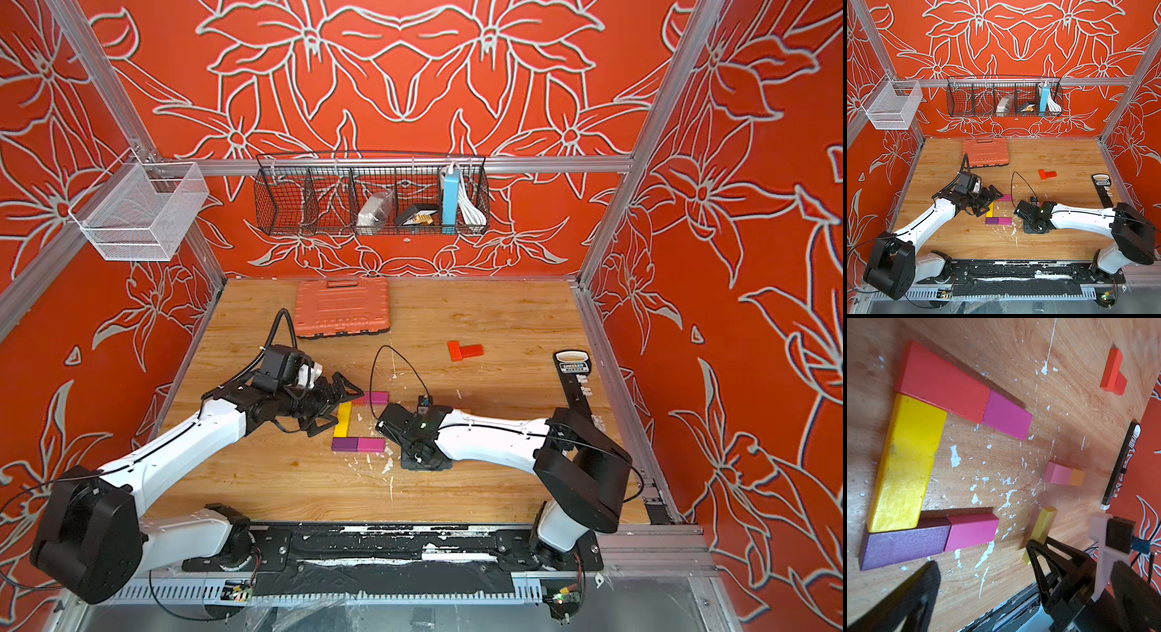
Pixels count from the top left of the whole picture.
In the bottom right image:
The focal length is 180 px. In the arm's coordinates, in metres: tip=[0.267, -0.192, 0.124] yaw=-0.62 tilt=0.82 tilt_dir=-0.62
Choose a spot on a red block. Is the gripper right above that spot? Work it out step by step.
Red block: at (945, 386)
Spot straight below the gripper: (939, 491)
Gap right in the picture ~ 0.014 m
Gap up in the picture ~ 0.081 m
Picture right, in the arm's axes = (cos(yaw), sin(yaw)) = (cos(-0.62), sin(-0.62)) = (0.814, -0.581)
Picture up, in the arm's axes = (-sin(yaw), cos(yaw)) = (0.581, 0.814)
Move = gap right * picture right + gap up * picture up = 0.014 * (0.814, -0.581) + 0.081 * (0.581, 0.814) = (0.058, 0.058) m
Goal = tip + move = (0.267, -0.192) + (0.058, 0.058) = (0.325, -0.134) m
Length of the move = sqrt(0.058**2 + 0.058**2) = 0.082 m
Lined up (within 0.02 m)? 0.082 >= 0.02, so no
